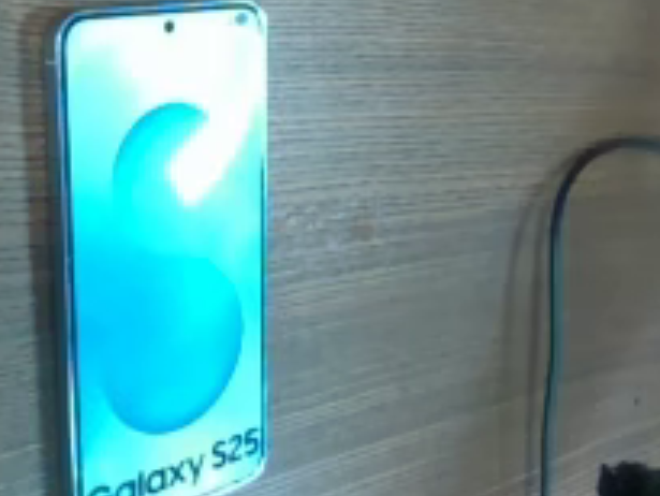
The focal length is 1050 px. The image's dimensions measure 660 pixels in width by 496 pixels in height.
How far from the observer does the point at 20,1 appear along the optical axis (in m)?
0.245

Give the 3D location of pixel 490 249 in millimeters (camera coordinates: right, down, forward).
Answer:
(59, 0, 418)

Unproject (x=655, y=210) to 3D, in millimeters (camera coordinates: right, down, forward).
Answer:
(145, -18, 513)

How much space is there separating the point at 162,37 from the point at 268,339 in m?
0.110

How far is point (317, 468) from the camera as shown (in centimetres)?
36.6

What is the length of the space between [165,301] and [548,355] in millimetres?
224

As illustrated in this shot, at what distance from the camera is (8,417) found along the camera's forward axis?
0.267 meters

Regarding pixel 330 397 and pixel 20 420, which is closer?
pixel 20 420

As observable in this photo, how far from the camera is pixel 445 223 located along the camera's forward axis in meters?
0.394

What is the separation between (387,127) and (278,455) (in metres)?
0.114

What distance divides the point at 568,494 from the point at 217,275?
263 millimetres

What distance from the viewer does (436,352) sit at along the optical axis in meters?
0.405

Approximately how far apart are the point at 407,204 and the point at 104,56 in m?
0.147

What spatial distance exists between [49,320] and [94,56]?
0.071 meters

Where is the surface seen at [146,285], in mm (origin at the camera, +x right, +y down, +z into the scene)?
(-50, 10, 282)

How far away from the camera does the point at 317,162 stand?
1.105ft

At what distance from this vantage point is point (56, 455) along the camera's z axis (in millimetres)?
281

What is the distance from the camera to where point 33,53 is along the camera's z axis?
0.823 ft

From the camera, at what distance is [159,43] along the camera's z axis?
0.880 ft
